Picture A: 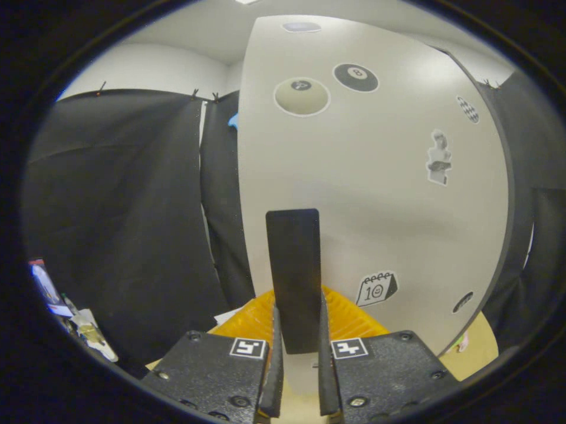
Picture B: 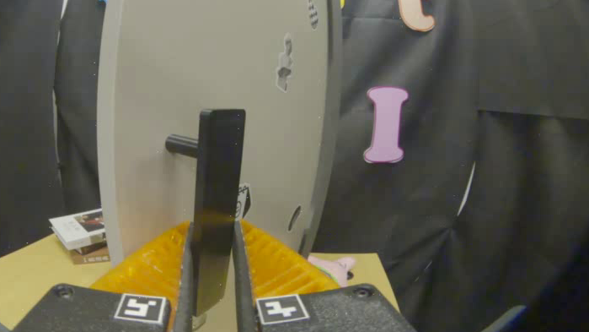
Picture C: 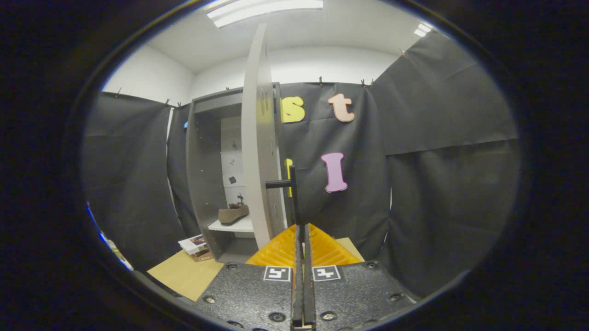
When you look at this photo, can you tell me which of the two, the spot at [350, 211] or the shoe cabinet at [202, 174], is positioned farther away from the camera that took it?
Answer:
The spot at [350, 211]
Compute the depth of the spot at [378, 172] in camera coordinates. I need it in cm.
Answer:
About 106.5 cm
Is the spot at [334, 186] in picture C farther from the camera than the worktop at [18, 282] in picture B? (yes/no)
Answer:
Yes
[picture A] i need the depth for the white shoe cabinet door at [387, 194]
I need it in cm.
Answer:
About 14.8 cm
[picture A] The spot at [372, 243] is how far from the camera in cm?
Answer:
About 15.1 cm
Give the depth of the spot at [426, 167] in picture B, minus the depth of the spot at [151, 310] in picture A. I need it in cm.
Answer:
36.2 cm
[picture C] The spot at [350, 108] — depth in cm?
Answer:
About 108.6 cm
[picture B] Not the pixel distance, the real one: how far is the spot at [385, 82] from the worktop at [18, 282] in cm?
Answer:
About 143.7 cm
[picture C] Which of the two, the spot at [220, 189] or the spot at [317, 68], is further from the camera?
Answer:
The spot at [317, 68]
